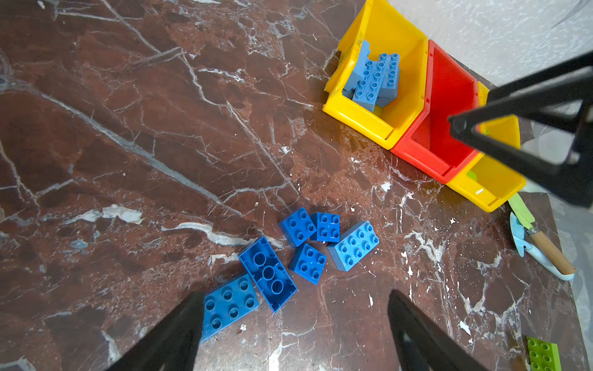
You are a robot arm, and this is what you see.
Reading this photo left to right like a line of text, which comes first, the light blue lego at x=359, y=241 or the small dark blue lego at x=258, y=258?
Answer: the small dark blue lego
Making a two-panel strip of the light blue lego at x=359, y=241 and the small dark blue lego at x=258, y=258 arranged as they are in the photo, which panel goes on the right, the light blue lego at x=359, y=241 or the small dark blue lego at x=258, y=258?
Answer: the light blue lego
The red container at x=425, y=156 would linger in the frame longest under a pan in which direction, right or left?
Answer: right
